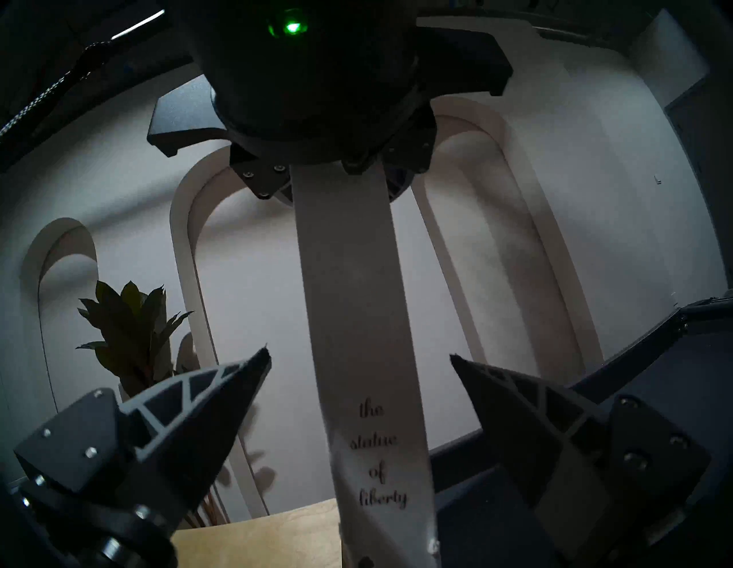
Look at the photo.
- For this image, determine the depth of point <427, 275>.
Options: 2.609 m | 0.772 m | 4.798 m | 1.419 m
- 1.419 m
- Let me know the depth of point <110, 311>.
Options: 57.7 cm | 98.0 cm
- 98.0 cm
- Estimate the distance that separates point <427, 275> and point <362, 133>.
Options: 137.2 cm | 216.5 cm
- 137.2 cm
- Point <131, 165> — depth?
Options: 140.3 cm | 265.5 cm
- 140.3 cm
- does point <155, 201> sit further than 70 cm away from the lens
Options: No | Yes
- Yes
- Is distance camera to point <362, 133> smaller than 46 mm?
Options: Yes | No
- No
